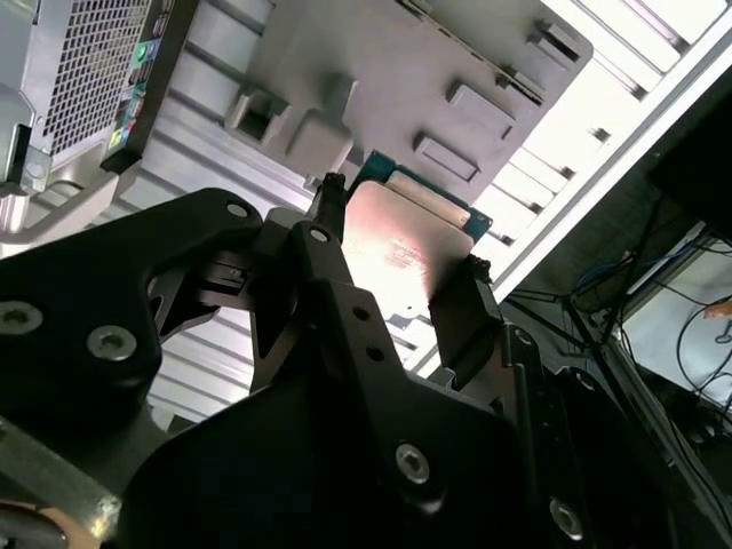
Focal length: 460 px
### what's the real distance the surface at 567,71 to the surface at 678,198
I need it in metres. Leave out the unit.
1.059

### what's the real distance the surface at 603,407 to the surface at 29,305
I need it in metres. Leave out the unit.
0.113

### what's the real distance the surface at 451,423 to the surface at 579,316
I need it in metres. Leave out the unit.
1.351

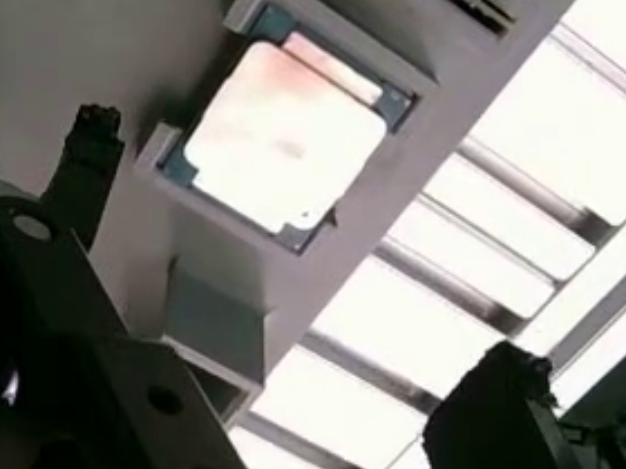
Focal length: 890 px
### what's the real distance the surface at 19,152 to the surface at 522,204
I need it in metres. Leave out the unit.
0.148

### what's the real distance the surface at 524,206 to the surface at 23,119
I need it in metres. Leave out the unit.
0.148

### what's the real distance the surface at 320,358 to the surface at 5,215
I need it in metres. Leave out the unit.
0.201

